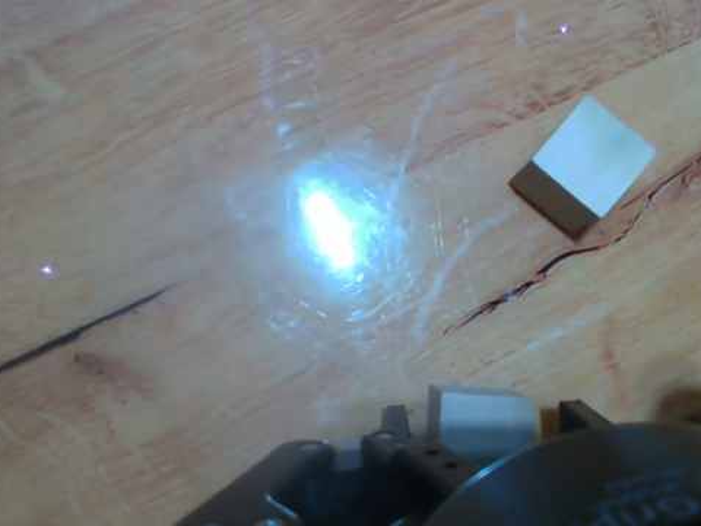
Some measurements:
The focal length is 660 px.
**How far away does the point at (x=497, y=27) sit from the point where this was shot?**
9.8 in

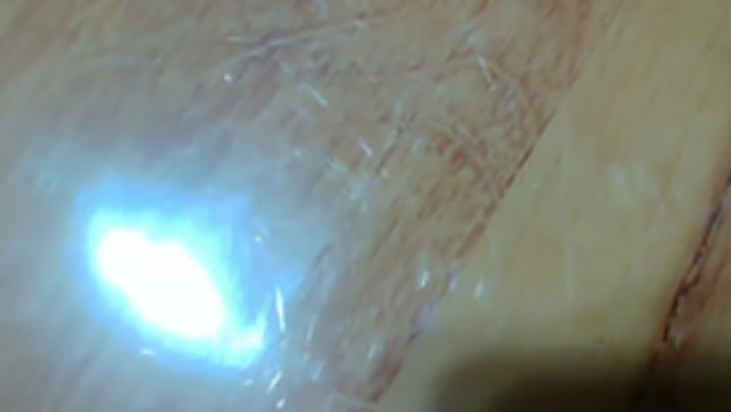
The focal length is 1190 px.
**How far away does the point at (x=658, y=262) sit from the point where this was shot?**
9.5 in

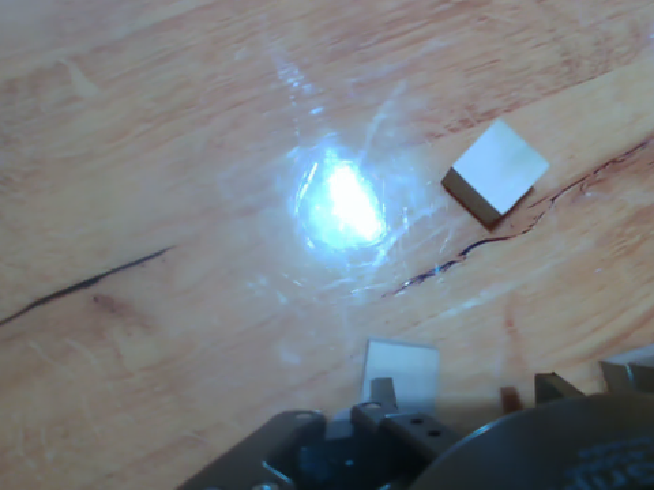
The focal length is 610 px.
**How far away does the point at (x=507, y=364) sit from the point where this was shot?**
10.8 in

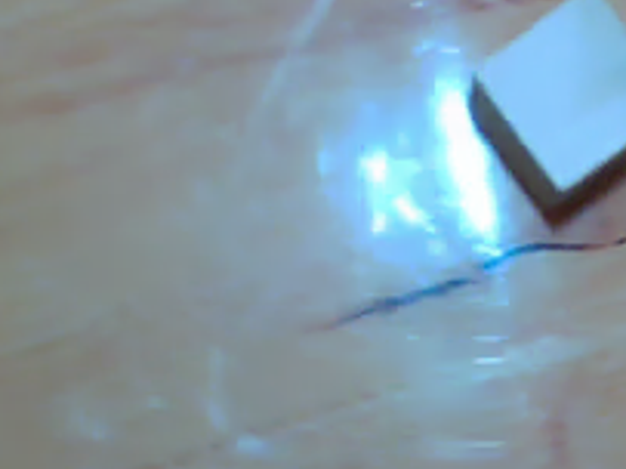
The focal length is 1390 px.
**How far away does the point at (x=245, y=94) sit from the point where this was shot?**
12.2 in

